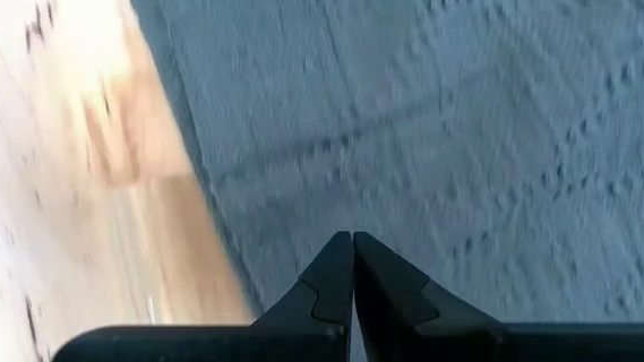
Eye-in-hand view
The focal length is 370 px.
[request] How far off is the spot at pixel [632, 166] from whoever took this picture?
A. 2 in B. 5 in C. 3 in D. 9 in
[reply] B
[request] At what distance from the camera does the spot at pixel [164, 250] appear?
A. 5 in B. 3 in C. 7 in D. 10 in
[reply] A
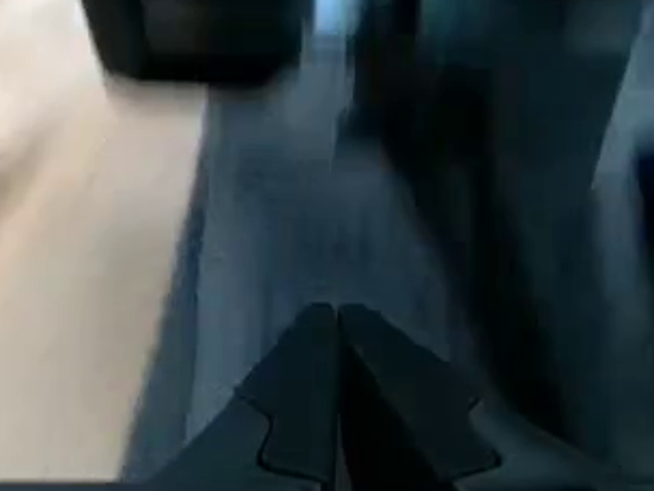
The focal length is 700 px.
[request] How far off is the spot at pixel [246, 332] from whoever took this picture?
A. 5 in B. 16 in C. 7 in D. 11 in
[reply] A
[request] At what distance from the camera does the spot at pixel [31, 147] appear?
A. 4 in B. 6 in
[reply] B
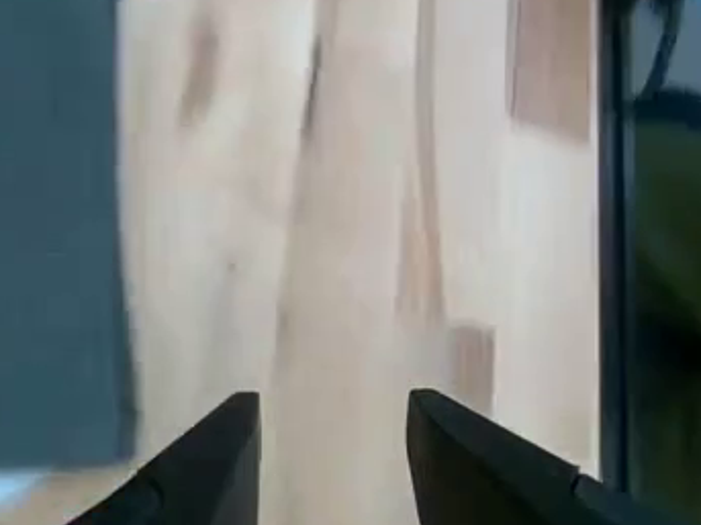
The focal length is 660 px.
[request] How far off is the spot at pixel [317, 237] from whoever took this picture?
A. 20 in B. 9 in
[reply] B
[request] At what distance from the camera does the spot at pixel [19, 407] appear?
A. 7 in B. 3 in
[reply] A
